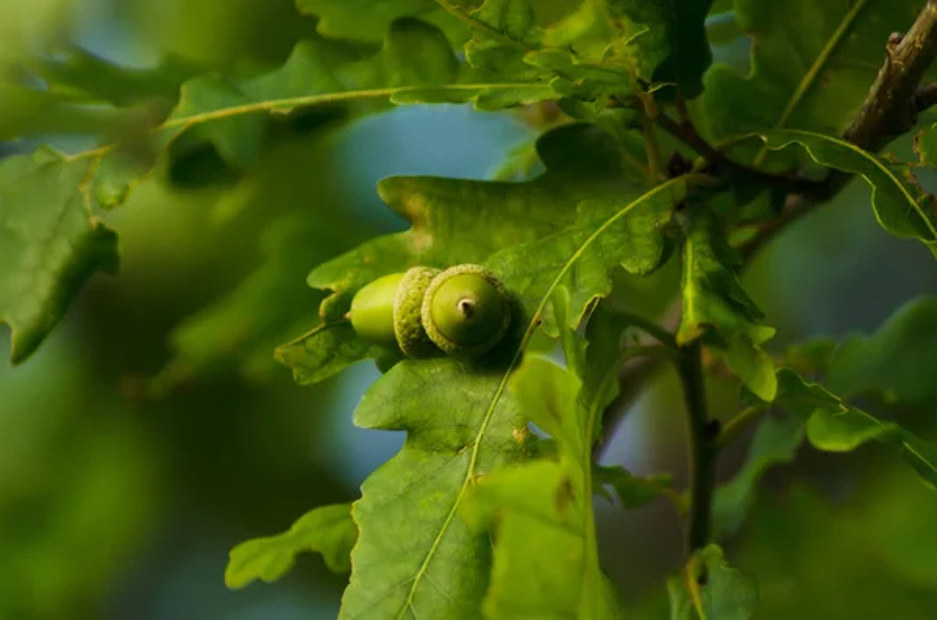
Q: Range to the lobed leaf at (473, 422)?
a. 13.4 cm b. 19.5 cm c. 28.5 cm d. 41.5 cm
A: c
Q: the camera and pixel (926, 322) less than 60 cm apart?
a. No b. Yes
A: b
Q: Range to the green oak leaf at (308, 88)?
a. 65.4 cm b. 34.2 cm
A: b
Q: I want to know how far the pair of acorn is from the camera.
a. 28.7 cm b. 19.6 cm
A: a
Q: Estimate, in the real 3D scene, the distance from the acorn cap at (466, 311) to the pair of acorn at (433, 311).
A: 0.9 cm
